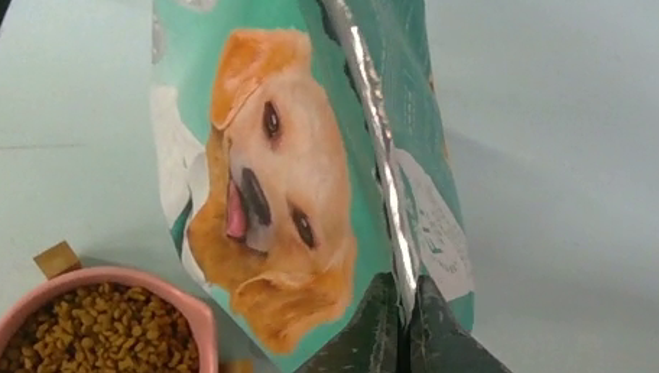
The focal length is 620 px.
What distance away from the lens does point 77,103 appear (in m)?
0.464

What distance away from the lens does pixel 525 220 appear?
1.807 feet

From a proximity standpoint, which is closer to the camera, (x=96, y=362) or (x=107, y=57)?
(x=96, y=362)

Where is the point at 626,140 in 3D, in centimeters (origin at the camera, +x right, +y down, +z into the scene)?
(30.8, -4.8, 61.4)

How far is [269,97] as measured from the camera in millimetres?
213

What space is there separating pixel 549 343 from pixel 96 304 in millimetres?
367

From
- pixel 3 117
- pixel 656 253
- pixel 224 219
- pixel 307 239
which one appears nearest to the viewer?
pixel 307 239

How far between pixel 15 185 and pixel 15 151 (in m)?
0.024

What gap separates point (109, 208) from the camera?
450mm

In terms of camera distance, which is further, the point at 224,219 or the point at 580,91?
the point at 580,91

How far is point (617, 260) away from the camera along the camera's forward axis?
1.875 ft

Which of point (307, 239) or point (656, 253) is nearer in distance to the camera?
point (307, 239)

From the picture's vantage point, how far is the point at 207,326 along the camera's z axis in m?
0.387

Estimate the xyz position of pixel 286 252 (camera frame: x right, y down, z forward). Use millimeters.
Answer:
(-14, 23, 217)

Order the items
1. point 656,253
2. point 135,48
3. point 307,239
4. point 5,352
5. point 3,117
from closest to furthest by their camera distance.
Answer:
1. point 307,239
2. point 5,352
3. point 3,117
4. point 135,48
5. point 656,253

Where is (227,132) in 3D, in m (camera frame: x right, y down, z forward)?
(-0.037, -0.020, 0.238)

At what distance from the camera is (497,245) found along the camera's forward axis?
536mm

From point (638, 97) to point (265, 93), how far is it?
55.1 cm

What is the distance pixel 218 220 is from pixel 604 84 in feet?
1.680

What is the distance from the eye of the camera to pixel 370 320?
0.358 ft

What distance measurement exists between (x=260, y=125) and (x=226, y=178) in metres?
0.034

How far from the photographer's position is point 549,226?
0.557 metres

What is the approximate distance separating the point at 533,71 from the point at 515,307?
0.770 ft
